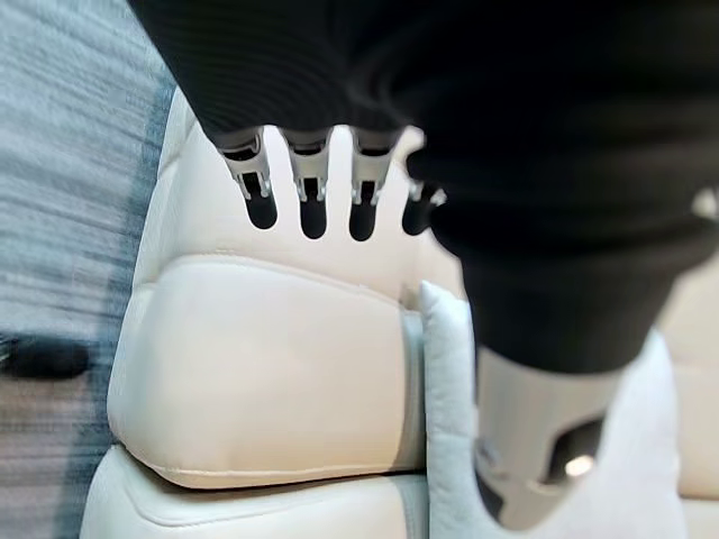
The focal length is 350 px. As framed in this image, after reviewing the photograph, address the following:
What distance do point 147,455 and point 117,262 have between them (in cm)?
41.5

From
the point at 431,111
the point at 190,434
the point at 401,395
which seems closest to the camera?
the point at 431,111

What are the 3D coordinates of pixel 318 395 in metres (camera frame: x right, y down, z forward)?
(-0.049, 0.106, 0.353)

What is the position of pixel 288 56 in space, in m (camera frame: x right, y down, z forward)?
(-0.014, -0.042, 0.063)

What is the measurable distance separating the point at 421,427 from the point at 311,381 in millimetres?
189

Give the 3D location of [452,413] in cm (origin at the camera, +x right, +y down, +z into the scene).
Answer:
(10.8, 15.7, 44.7)

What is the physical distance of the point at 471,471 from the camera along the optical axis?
0.425 metres

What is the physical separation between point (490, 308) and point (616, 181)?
2.5 centimetres

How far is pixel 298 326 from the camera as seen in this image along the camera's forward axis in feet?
1.134

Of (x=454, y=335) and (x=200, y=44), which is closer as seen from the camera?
(x=200, y=44)

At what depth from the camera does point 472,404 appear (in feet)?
1.447

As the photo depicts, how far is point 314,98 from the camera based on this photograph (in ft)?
0.247

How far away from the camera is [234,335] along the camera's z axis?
12.41 inches

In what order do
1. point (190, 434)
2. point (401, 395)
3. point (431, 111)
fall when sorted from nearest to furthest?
point (431, 111) → point (190, 434) → point (401, 395)

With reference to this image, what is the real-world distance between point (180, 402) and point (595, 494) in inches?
18.88

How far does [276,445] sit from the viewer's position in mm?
322

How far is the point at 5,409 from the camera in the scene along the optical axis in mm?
476

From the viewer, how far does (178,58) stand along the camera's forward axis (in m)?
0.067

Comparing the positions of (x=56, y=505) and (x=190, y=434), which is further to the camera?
(x=56, y=505)

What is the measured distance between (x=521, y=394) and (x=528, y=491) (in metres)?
0.028

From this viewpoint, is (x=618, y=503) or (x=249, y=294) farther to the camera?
(x=618, y=503)

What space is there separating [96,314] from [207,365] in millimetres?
389

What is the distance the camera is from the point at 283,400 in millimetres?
329
